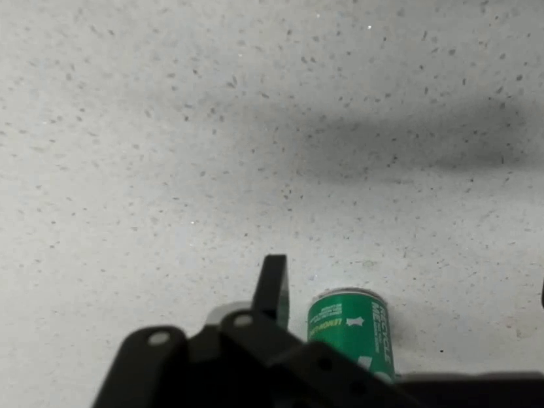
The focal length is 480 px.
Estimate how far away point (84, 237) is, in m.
0.286
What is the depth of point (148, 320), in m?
0.351
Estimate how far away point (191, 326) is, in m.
0.360
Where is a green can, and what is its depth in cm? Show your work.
Pixel: (349, 310)
Edges: (312, 301), (390, 342)
Apparent span = √((390 - 312)² + (342 - 301)²) = 88 px
Physical span ≈ 5.9 cm
Distance = focal length · physical span / apparent span = 480 · 5.9 / 88 = 32.2 cm
